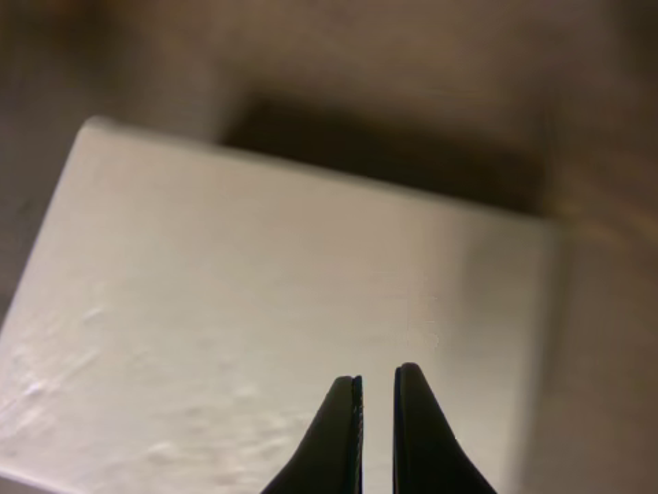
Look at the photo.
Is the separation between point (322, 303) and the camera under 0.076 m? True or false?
False.
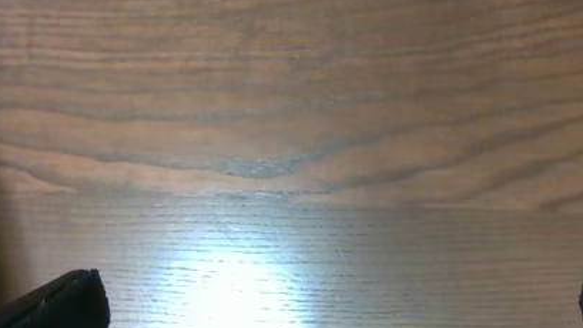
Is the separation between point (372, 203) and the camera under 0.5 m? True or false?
True.
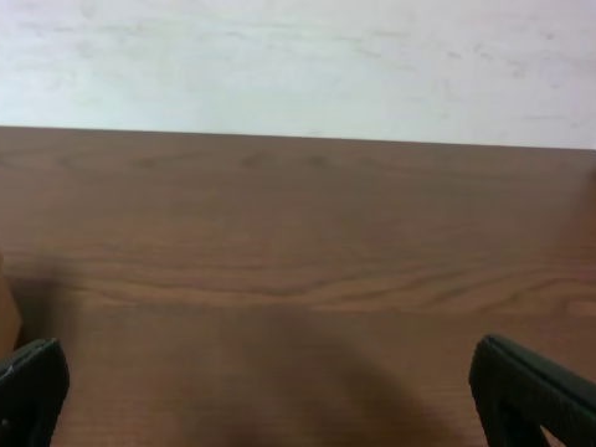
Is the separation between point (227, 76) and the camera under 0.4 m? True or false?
False.
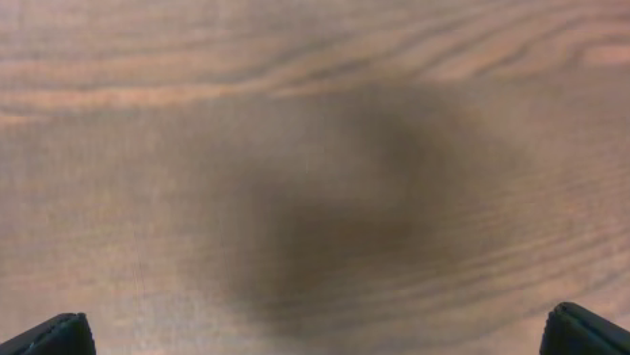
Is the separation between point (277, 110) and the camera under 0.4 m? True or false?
True.
